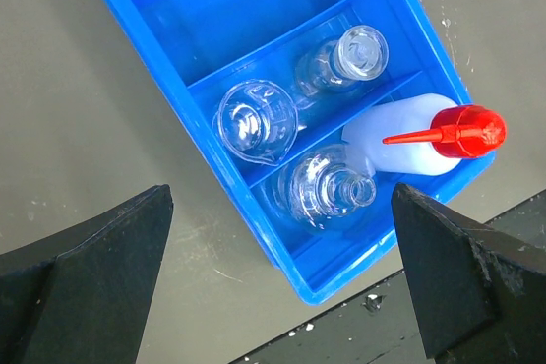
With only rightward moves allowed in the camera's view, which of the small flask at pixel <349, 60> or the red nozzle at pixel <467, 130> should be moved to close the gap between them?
The small flask.
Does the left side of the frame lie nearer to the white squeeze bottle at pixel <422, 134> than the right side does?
No.
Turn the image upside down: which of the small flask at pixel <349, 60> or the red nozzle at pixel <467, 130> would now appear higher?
The red nozzle.
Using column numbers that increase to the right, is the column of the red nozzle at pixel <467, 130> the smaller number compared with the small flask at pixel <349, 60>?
No.
